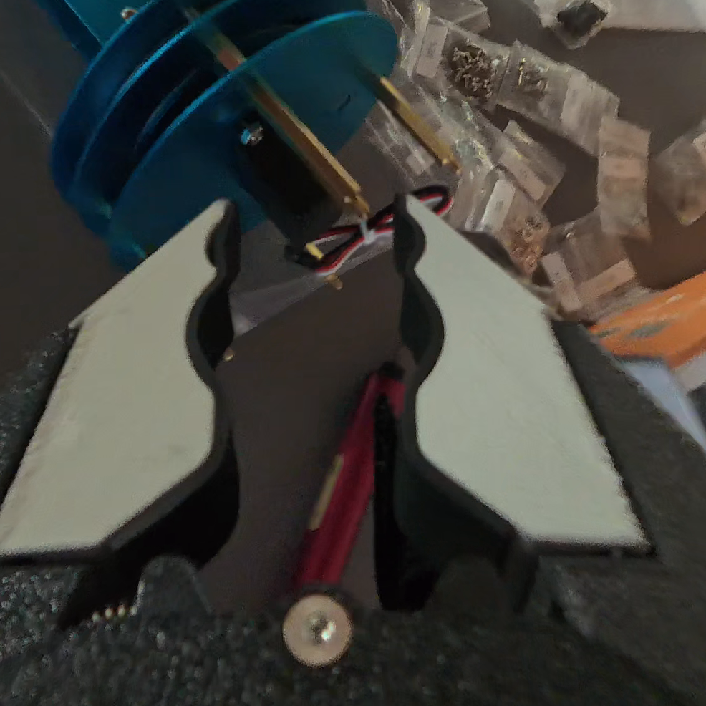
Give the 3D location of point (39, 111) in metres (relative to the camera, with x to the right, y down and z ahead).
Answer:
(-0.135, -0.105, 0.226)

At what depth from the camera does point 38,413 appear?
78mm

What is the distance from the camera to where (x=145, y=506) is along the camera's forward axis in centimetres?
6.9

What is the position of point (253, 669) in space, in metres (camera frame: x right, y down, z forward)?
(-0.009, 0.026, 0.054)

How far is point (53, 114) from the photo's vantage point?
0.227 metres

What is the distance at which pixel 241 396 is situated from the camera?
0.249m

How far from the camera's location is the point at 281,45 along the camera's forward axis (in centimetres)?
13.2

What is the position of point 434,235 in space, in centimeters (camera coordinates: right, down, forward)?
(1.6, -2.5, 11.4)

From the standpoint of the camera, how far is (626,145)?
0.982 feet

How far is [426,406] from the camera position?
0.081 metres

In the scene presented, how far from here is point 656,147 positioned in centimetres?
31.3

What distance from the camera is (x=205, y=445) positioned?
75 mm
